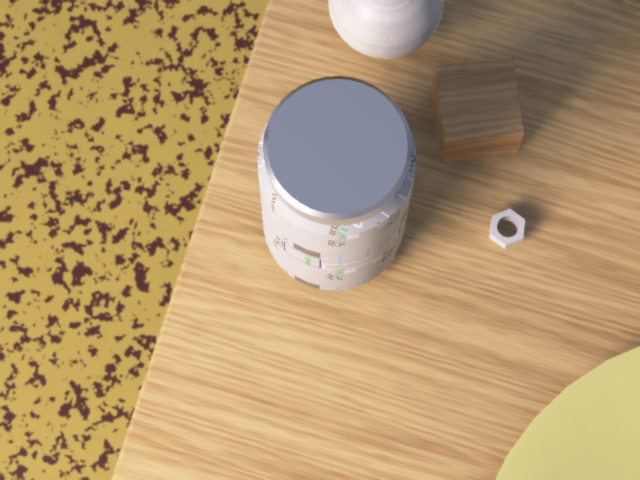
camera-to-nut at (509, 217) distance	99 cm
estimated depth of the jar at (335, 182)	86 cm
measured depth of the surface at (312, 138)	86 cm
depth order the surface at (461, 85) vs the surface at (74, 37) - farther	the surface at (74, 37)
